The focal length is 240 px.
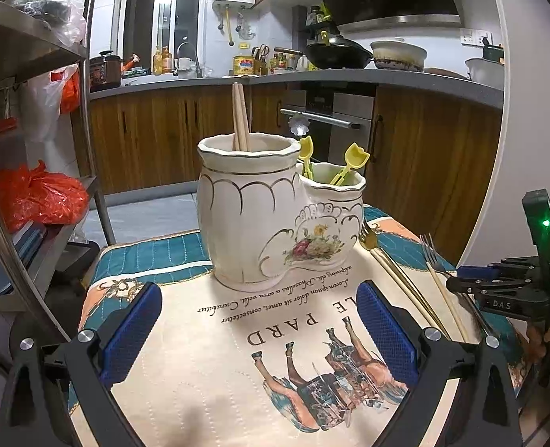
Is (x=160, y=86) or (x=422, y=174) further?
(x=160, y=86)

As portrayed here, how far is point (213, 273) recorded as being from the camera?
241 millimetres

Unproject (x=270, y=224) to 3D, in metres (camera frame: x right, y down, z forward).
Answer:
(-0.004, 0.001, 0.182)

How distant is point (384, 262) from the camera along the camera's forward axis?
27.7 cm

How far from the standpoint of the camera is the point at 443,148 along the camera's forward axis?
46.7 cm

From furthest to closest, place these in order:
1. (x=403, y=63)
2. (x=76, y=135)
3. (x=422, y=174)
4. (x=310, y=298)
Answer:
(x=76, y=135)
(x=403, y=63)
(x=422, y=174)
(x=310, y=298)

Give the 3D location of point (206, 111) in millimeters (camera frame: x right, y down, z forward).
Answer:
(-436, -722, 1401)

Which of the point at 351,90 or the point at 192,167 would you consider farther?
the point at 192,167

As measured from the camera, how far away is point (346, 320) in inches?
7.88

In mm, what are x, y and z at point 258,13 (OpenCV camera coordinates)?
(-107, -1871, 1552)

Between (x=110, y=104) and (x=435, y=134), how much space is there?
5.260ft

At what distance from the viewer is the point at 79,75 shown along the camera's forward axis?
0.446m

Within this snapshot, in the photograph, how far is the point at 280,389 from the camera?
0.462ft

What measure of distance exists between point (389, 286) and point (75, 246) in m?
0.907

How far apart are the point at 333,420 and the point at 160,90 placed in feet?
5.290

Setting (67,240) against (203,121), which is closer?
(67,240)

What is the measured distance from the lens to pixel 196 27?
156.1 centimetres

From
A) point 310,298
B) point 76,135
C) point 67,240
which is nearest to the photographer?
point 310,298

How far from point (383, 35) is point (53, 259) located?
1.716 m

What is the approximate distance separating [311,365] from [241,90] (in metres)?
0.249

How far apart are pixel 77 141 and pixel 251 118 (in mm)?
1195

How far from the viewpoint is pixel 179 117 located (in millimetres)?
1343

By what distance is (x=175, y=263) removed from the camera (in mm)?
245
